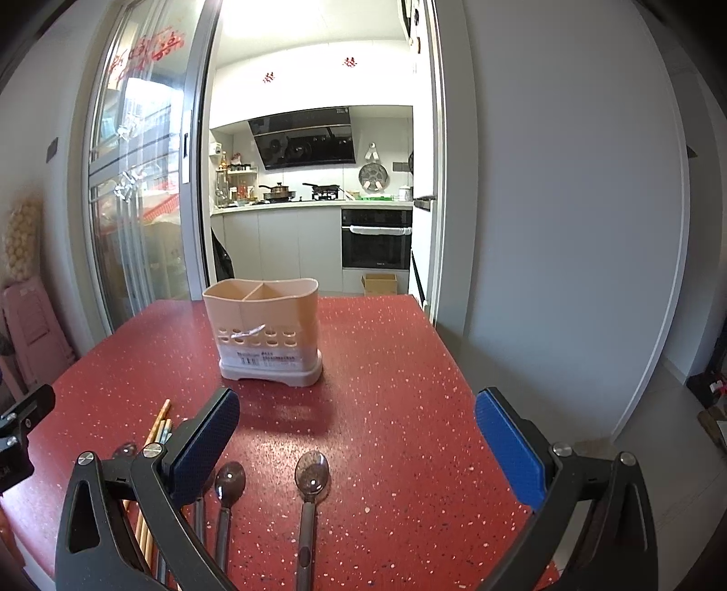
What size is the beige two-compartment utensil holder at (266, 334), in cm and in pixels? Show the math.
Physical size: about 14.0 cm
Edge pixels: (262, 280), (263, 379)
Apparent size = sqrt((263 - 262)^2 + (379 - 280)^2) = 99 px
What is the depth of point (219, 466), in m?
0.231
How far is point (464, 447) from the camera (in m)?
0.262
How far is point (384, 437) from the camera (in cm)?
28.5
